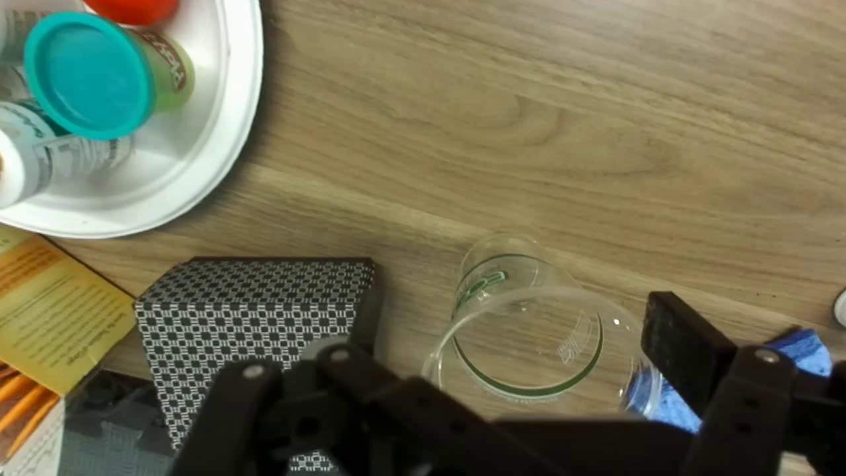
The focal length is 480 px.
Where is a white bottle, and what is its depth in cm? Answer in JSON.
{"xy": [48, 156], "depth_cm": 20.5}
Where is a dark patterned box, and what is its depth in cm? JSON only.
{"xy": [230, 309], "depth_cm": 23.6}
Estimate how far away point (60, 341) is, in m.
0.249
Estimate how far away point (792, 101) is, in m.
0.252
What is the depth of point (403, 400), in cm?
9.1
